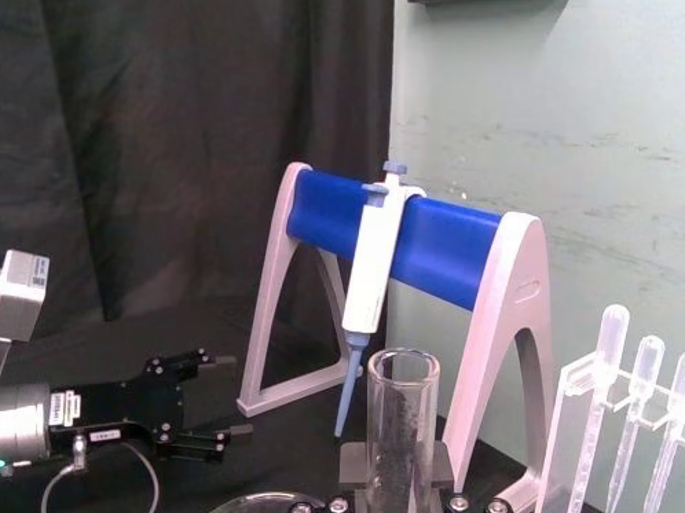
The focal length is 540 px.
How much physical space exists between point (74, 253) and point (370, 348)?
21.26 inches

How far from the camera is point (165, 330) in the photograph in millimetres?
822

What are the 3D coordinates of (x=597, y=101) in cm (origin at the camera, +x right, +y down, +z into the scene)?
(33.1, -20.1, 70.3)

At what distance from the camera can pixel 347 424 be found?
609 millimetres

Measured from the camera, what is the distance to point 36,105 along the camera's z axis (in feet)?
2.338

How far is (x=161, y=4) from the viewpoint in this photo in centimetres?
77.4

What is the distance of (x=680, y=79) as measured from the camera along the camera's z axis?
62.3 centimetres

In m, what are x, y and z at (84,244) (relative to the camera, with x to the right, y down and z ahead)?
(-0.379, -0.018, 0.802)

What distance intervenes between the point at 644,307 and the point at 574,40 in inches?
14.22

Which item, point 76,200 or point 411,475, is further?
point 76,200

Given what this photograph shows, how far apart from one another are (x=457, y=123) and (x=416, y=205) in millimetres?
503

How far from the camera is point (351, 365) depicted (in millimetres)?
457

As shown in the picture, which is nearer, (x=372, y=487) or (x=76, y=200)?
(x=372, y=487)

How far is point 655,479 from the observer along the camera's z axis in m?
0.322

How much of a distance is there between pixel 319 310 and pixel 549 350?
0.663 metres

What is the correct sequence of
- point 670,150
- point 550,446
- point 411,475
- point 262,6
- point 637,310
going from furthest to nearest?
point 262,6 → point 637,310 → point 670,150 → point 550,446 → point 411,475

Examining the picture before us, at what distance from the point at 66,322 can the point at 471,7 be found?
0.770 meters

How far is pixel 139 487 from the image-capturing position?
0.498 meters

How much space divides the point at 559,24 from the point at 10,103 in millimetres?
714

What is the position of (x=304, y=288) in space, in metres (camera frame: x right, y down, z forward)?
(-0.070, 0.060, 1.016)

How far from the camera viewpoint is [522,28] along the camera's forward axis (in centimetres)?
76.6

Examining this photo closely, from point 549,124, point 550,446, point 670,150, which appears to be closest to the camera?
point 550,446

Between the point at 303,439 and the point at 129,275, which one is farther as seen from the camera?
the point at 129,275
